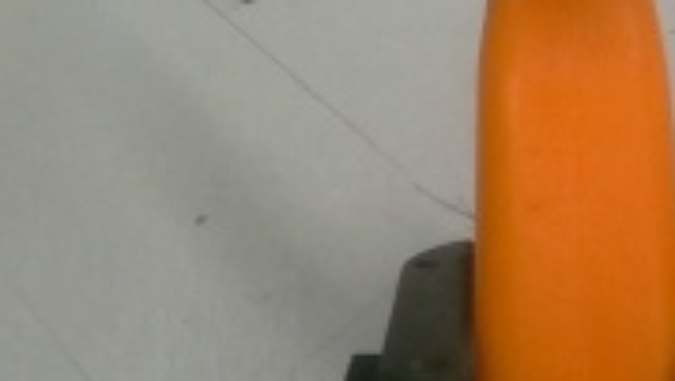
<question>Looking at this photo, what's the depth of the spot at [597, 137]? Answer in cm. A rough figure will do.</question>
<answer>9 cm</answer>
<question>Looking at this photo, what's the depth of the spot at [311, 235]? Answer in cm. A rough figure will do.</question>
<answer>21 cm</answer>
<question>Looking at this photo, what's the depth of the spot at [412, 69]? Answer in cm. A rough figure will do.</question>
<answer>24 cm</answer>
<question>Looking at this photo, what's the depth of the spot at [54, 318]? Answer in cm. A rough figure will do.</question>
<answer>21 cm</answer>
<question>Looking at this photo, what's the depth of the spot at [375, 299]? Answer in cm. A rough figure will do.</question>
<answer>20 cm</answer>
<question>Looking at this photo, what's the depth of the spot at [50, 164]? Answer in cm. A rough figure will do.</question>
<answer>24 cm</answer>
